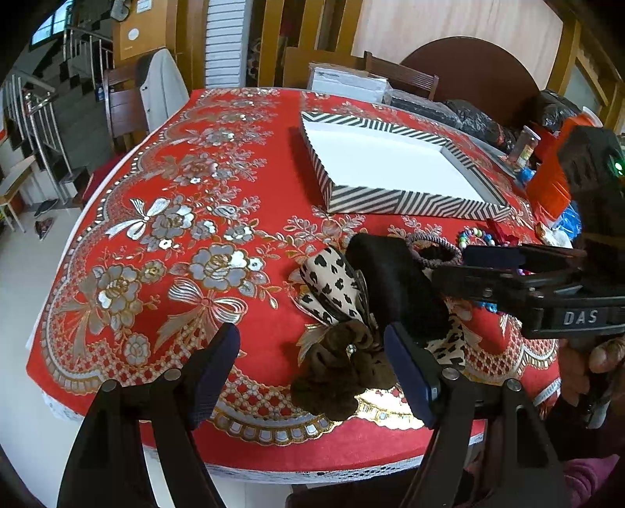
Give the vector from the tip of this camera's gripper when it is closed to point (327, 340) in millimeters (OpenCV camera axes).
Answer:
(9, 12, 8)

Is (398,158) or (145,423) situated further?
(398,158)

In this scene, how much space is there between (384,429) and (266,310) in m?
0.13

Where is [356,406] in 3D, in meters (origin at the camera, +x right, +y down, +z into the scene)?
(0.027, 0.091, 0.131)

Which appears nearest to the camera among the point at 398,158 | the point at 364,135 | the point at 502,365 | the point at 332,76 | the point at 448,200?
the point at 502,365

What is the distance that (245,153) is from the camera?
0.31m

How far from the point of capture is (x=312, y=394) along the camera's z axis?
0.13 m

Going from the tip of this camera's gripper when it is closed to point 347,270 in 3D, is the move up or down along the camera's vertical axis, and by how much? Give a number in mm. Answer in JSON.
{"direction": "up", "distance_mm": 29}

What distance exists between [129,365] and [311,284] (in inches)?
6.12

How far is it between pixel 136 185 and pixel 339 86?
722mm

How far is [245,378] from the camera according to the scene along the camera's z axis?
0.476 feet

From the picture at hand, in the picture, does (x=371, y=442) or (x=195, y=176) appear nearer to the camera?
(x=371, y=442)

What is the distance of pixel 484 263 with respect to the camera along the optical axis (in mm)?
166

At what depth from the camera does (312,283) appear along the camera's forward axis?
169 mm

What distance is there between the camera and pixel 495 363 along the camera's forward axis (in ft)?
0.56

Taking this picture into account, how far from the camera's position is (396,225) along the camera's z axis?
0.26 m

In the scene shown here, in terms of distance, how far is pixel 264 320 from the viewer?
17.3 centimetres

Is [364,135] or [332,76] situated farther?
[332,76]

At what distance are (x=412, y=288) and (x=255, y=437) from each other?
0.15m

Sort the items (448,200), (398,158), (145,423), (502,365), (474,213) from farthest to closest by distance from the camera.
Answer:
(398,158)
(474,213)
(448,200)
(502,365)
(145,423)

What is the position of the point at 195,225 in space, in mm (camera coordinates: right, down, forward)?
(-118, -37, 218)

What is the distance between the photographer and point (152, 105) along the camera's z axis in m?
0.74

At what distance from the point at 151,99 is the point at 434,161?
1164 millimetres

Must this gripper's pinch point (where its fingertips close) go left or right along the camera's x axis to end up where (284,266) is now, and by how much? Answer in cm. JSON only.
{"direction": "left", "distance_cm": 2.4}

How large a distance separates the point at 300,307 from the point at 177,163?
10.74 inches

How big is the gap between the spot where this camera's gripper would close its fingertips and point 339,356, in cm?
2.5

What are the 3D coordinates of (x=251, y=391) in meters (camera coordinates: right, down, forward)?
(-0.041, 0.086, 0.140)
